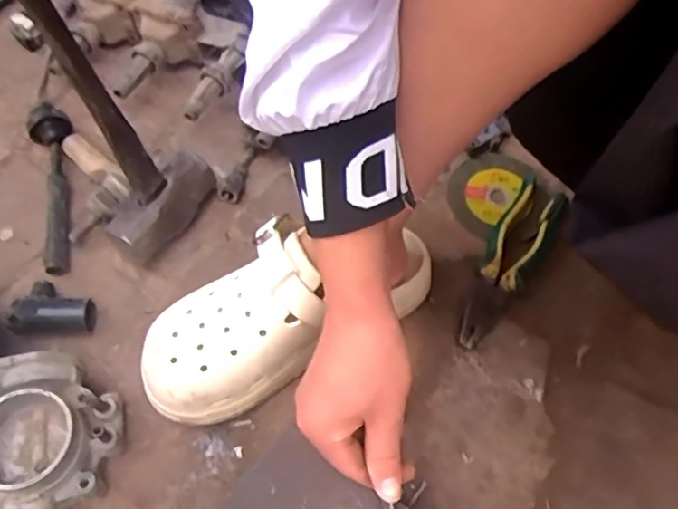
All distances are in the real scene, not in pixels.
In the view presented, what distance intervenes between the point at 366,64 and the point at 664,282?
18.2 cm

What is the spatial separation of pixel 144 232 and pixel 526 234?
358 millimetres

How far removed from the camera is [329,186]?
0.325 metres

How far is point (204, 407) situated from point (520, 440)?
0.831 feet

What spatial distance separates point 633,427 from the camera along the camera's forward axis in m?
0.482

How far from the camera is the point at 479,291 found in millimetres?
538

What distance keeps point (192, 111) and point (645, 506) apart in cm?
52.3

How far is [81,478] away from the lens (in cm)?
41.4

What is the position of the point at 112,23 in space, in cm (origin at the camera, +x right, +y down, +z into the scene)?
(-24.3, -24.8, 64.1)

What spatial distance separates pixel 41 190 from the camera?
22.17 inches

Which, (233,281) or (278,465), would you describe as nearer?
(278,465)

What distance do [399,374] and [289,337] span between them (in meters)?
0.118

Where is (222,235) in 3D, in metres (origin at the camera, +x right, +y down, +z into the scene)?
(-0.111, -0.018, 0.565)

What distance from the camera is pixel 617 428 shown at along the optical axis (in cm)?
48.3

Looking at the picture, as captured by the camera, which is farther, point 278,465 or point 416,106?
point 278,465

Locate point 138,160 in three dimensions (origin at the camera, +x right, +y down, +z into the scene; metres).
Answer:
(-0.165, -0.077, 0.494)

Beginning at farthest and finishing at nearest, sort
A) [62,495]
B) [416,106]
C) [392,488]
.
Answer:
[62,495] → [392,488] → [416,106]

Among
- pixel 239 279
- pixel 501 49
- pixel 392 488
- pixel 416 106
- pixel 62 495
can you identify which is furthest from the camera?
pixel 239 279

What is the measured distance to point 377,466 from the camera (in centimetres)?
36.9

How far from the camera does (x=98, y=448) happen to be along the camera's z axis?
1.416 feet

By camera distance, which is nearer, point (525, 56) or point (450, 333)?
point (525, 56)

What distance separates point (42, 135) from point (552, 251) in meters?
0.499

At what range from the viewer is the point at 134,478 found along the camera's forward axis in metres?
0.447
